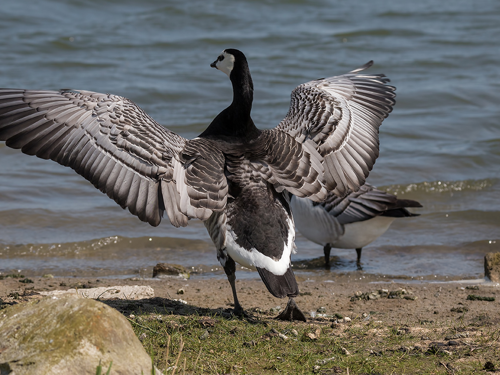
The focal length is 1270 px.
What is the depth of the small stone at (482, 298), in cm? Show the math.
Endpoints: (467, 297), (495, 299)
True span ≈ 28.6 cm
Span in the image = √((495 - 467)² + (299 - 297)²) = 28 px
Depth = focal length · true span / span in the image = 1270 · 28.6 / 28 = 1297.2 cm
